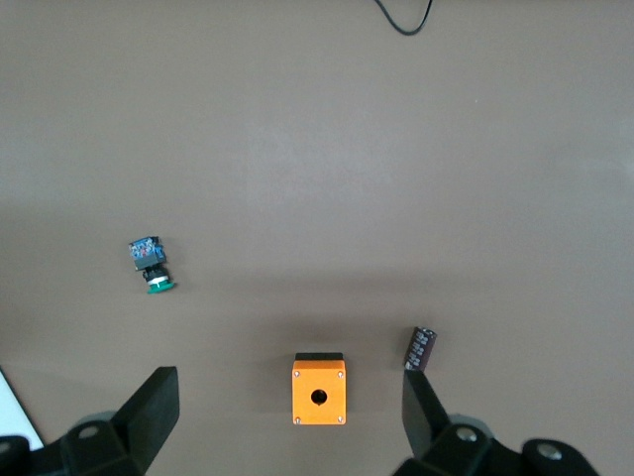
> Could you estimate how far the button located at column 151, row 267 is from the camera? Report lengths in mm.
543 millimeters
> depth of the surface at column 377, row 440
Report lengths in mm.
582 millimeters
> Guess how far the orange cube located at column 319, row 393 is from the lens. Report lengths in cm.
52.9 centimeters
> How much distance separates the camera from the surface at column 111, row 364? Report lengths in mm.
577 millimeters
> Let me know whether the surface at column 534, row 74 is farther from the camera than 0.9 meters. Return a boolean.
false
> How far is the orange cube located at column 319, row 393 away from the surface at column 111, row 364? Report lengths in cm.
32.0 centimeters
